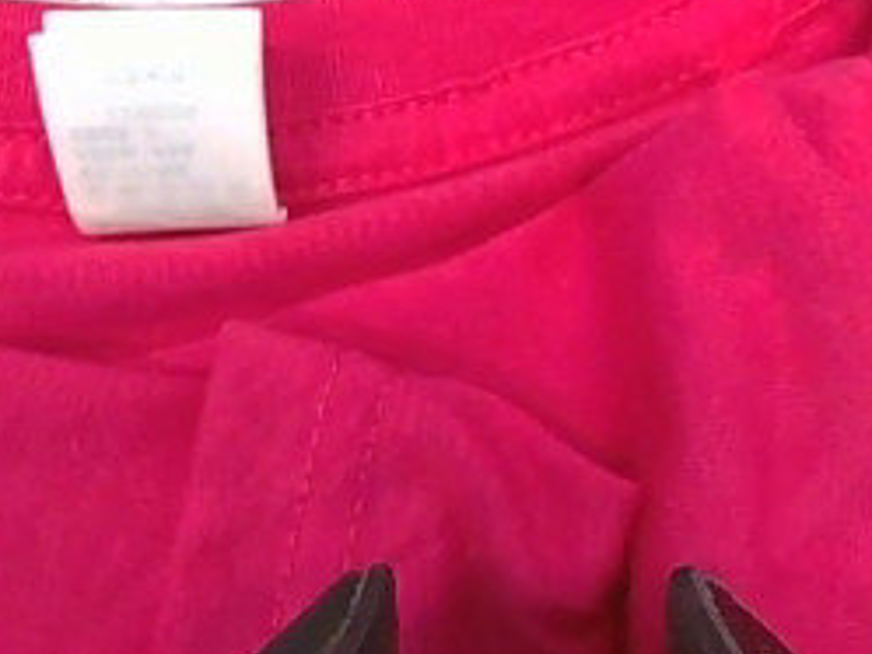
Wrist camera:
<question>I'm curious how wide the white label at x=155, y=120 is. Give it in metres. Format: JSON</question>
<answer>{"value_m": 0.026}</answer>
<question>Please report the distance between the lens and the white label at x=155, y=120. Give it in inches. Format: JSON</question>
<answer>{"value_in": 6.3}</answer>
